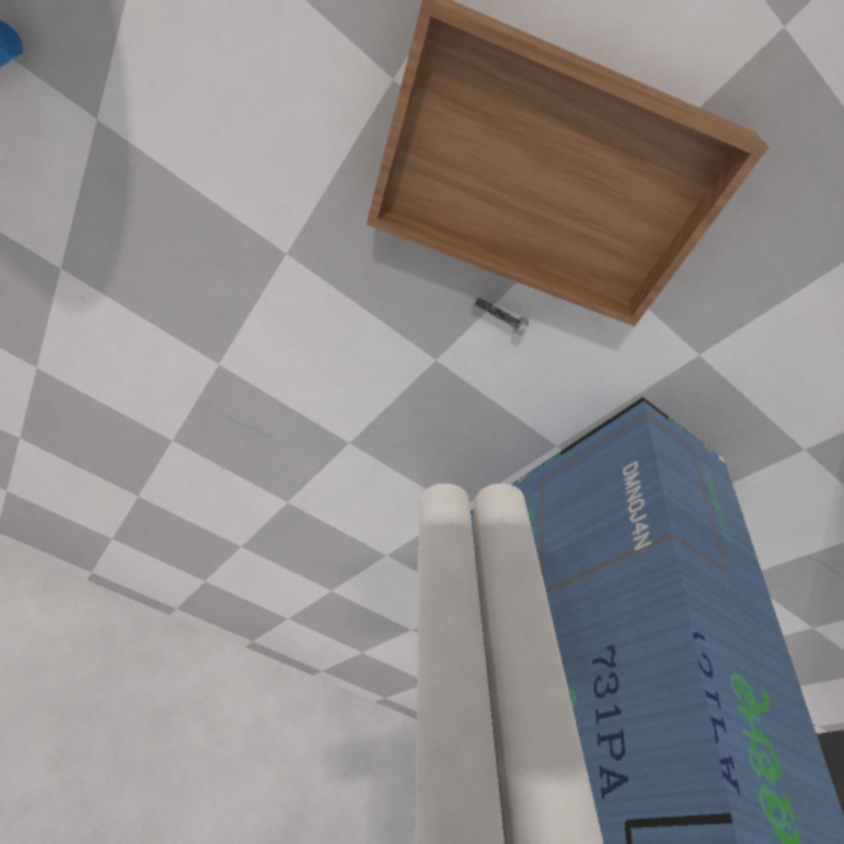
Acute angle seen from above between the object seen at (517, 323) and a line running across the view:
28 deg
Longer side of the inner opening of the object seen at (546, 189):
7 cm
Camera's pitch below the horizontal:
45 deg
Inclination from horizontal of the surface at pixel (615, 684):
90 deg
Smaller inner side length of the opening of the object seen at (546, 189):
5 cm
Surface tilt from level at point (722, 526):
90 deg
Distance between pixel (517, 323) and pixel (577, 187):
4 cm
